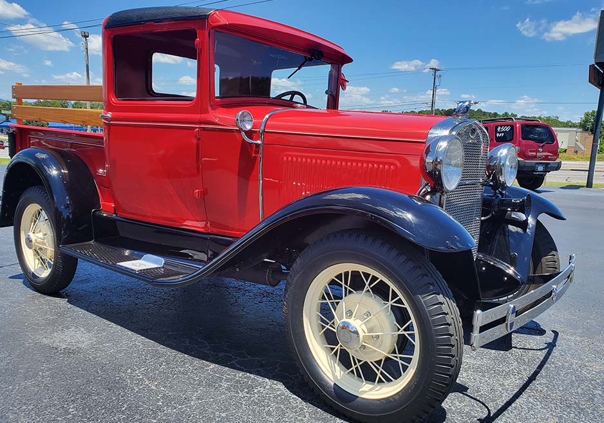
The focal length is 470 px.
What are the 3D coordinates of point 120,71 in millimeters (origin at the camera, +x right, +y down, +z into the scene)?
(-1352, -1038, 3478)

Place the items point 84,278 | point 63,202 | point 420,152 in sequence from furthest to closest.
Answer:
1. point 84,278
2. point 63,202
3. point 420,152

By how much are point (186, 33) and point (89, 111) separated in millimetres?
1363

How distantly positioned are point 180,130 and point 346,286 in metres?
1.61

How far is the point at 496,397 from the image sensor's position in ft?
7.87

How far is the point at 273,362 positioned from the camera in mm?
2749

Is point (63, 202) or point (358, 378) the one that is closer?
point (358, 378)

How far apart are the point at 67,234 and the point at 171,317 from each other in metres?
1.02

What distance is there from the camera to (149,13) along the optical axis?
3134mm

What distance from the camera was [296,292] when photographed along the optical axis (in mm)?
2318

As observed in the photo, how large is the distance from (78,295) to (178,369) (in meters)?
1.71

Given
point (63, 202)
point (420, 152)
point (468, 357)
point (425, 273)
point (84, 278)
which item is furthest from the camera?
point (84, 278)

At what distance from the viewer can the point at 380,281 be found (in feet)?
7.45

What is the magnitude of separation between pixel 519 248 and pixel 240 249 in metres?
1.76

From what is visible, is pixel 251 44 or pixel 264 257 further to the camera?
pixel 251 44

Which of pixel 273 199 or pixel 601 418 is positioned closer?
pixel 601 418

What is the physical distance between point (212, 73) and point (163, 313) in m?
1.80

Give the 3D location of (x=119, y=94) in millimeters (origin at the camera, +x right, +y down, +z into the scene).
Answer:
(-1360, -868, 3485)

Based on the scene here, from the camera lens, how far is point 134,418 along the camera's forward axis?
214 cm

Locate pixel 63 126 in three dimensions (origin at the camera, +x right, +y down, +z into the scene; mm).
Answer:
(-4009, -1427, 7852)

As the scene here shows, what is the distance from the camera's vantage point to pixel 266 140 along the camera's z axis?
285 cm

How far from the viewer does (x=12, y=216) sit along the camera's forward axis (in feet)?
13.8

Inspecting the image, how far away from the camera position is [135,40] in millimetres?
3455
